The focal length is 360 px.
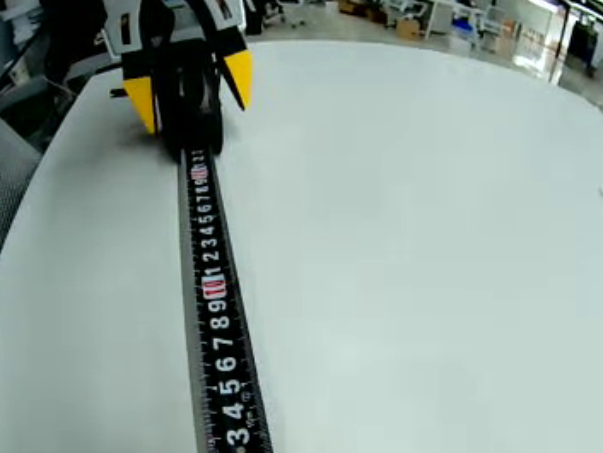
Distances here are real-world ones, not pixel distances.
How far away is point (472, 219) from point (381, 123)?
0.416 ft

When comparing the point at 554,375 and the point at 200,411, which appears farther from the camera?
the point at 554,375

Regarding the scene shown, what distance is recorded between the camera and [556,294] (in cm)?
19.1

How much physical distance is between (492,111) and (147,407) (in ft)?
1.491

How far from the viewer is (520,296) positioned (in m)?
0.187

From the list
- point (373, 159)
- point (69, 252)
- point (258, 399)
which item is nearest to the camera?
point (258, 399)

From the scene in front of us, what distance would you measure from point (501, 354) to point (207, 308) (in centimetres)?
15.0

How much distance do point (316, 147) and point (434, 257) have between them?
12.5 cm

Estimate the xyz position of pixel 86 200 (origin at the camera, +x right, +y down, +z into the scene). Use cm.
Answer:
(-15.3, -2.6, 23.0)

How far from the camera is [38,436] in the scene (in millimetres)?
110

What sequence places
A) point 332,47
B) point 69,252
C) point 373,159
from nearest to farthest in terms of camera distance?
point 69,252 < point 373,159 < point 332,47

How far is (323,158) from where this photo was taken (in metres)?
0.266

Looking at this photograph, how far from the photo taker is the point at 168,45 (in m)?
0.244

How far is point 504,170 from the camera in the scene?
11.27 inches

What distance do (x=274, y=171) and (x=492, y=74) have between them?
512 millimetres

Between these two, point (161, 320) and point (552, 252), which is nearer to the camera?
point (161, 320)

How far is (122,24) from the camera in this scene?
228 millimetres

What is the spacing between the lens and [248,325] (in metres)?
0.162

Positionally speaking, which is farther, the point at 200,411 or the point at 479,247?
the point at 479,247

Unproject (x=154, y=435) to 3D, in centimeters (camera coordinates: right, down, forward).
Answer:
(-5.9, 8.3, 12.0)

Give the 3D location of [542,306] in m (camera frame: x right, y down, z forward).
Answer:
(0.149, 0.038, 0.183)

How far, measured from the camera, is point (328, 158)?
0.266 meters

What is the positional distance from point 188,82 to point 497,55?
4709 mm
